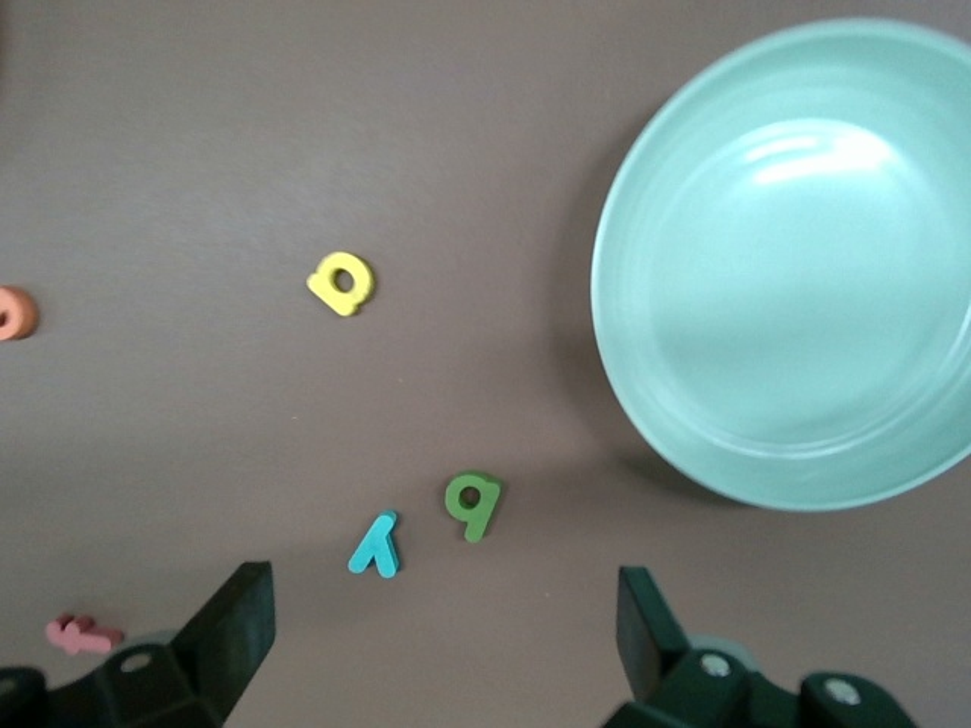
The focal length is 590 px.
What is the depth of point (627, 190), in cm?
23.8
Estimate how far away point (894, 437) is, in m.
0.268
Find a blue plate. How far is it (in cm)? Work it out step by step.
Pixel: (780, 284)
Edge pixels: (781, 34), (781, 507)
Apparent size = 507 - 34 = 473 px
Physical size ≈ 19.5 cm
Depth = focal length × physical size / apparent size = 590 × 19.5 / 473 = 24.3 cm
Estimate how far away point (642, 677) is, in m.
0.124
